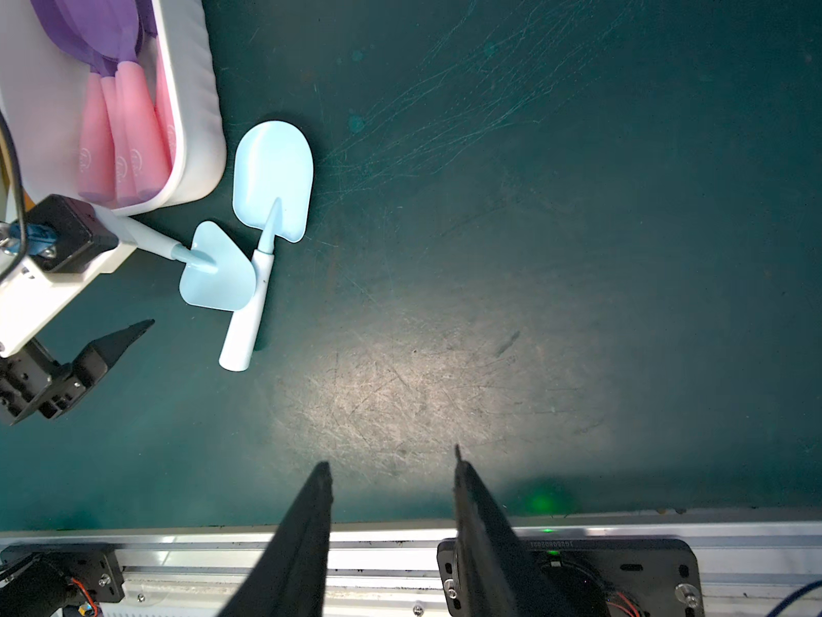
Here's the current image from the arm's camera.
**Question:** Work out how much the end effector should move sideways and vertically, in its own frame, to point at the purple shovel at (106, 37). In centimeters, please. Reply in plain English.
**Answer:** To center the purple shovel at (106, 37) on the tool axis, the gripper moves 22.9 centimeters to the left and 13.6 centimeters up.

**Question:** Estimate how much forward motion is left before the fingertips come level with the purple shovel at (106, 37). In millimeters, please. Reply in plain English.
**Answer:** To be level with the purple shovel at (106, 37), the gripper must still advance 272 millimeters.

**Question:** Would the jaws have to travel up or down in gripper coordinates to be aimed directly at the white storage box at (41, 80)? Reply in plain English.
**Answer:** To aim directly at the white storage box at (41, 80), the end effector must shift, in its own frame, up.

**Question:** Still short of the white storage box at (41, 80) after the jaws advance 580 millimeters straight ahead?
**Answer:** no

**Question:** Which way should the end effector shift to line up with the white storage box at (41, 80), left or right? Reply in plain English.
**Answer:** The white storage box at (41, 80) is positioned to the gripper's left.

